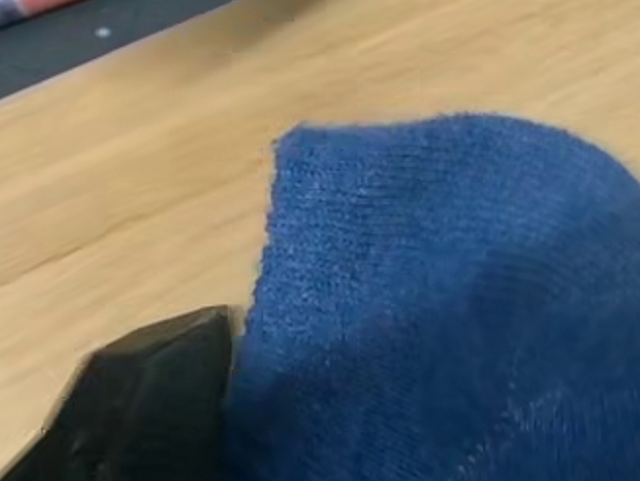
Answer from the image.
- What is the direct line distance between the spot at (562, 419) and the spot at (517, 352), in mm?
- Approximately 10 mm.
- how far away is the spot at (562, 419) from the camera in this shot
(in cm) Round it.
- About 9 cm from the camera.
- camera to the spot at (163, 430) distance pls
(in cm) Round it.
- Its depth is about 8 cm.
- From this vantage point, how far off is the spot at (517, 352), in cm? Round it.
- Somewhere near 9 cm.
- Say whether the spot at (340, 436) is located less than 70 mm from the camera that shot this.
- Nope
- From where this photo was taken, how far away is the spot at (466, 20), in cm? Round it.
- 14 cm.
